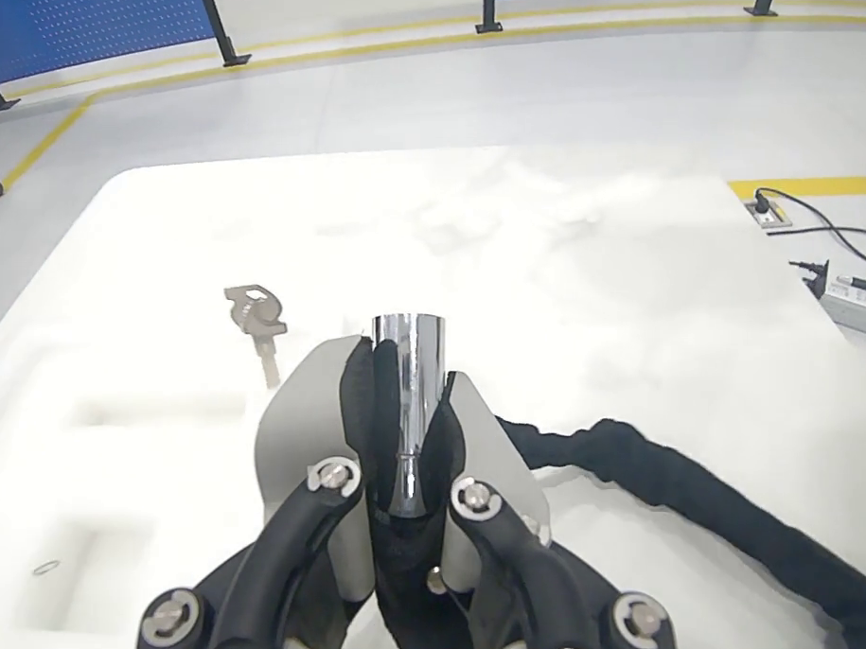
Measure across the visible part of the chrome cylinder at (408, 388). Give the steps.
True size ≈ 5.6 cm
Opposite edges: (407, 313), (411, 516)
Size in pixels = √((411 − 407)² + (516 − 313)²) = 203 px
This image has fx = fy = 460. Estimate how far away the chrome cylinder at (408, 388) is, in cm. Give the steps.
Depth = focal length × true size ÷ size in pixels = 460 × 5.6 ÷ 203 = 12.7 cm
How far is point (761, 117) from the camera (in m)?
1.58
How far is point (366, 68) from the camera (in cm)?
220.8
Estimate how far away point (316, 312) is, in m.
0.32
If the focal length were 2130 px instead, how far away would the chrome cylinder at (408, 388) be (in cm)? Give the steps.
Depth = focal length × true size ÷ size in pixels = 2130 × 5.6 ÷ 203 = 58.8 cm
